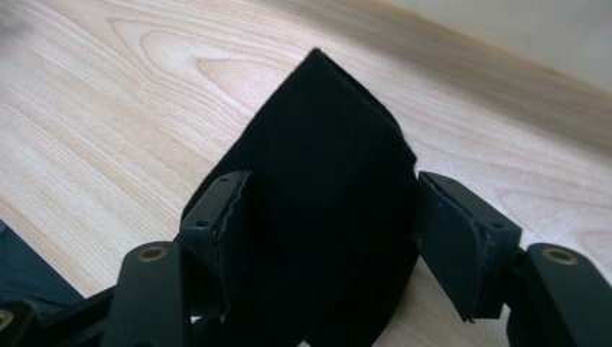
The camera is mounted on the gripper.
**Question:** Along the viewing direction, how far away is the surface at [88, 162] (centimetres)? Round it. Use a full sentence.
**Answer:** The distance between the lens and the surface at [88, 162] is 17 centimeters.

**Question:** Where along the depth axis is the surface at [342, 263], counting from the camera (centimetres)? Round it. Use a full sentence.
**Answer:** Measured from the camera, the surface at [342, 263] is 9 centimeters away.

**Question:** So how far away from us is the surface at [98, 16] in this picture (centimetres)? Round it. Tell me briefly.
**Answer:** The camera depth at the surface at [98, 16] is 19 centimeters.

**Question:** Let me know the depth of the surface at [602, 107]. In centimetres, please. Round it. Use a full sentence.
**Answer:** From the viewpoint of this photo, the surface at [602, 107] is 12 centimeters away.

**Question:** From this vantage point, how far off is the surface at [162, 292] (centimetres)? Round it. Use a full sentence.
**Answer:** In camera coordinates, the surface at [162, 292] has a depth of 6 centimeters.

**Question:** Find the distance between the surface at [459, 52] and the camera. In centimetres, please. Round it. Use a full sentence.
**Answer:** The z-distance from the camera to the surface at [459, 52] is 13 centimeters.

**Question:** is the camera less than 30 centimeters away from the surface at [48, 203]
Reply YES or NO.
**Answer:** YES

